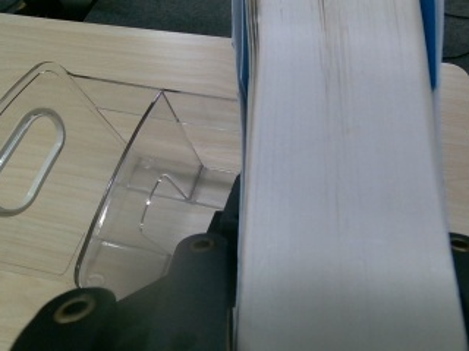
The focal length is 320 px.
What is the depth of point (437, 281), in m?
0.064
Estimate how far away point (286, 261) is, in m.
0.066
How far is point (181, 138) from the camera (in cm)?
27.5
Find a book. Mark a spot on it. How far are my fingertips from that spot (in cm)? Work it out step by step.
Where the fingertips would meet: at (307, 193), depth ≈ 11.2 cm
Book: at (348, 287), depth ≈ 6.3 cm
Ahead = object depth - fingertip depth = 6.3 - 11.2 = -4.9 cm
Right of the fingertips ≈ 0.4 cm
Down from the fingertips ≈ 1.6 cm
Total distance = √(ahead² + right² + down²) = √((-4.9)² + 0.4² + 1.6²) = 5.2 cm
